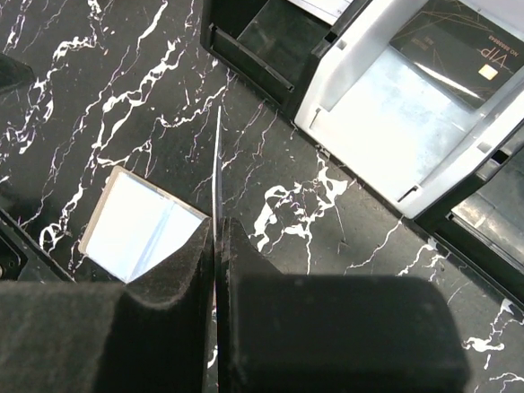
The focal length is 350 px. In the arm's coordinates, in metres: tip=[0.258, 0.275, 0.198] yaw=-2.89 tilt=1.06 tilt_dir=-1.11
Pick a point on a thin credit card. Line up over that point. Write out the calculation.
Thin credit card: at (467, 54)
Where the gripper would land: (294, 229)
Error right in the picture ≈ 0.144 m
Error up in the picture ≈ 0.136 m
Picture right, in the arm's axes = (cos(yaw), sin(yaw)) = (cos(-2.89), sin(-2.89)) = (-0.969, -0.249)
Picture up, in the arm's axes = (-sin(yaw), cos(yaw)) = (0.249, -0.969)
Move = error right × picture right + error up × picture up = 0.144 × (-0.969, -0.249) + 0.136 × (0.249, -0.969) = (-0.106, -0.168) m
New position = tip + move = (0.258, 0.275) + (-0.106, -0.168) = (0.152, 0.107) m
Length of the move = √((-0.106)² + (-0.168)²) = 0.199 m
Lined up before the move (within 0.02 m)? 0.199 ≥ 0.02, so no
